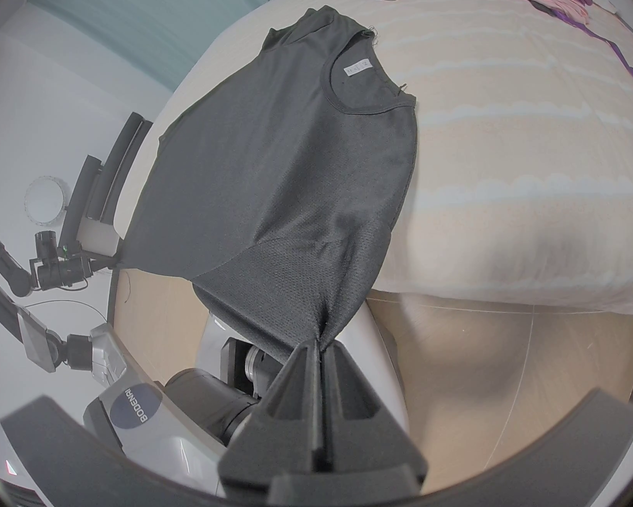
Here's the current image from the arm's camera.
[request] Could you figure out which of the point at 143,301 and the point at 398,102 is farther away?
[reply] Probably the point at 143,301.
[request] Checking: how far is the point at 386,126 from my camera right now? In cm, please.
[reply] Roughly 14.9 cm from the viewpoint.
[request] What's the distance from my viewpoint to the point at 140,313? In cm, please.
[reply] It's 124.9 cm away.
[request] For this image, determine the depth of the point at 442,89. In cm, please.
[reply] Approximately 13.1 cm.
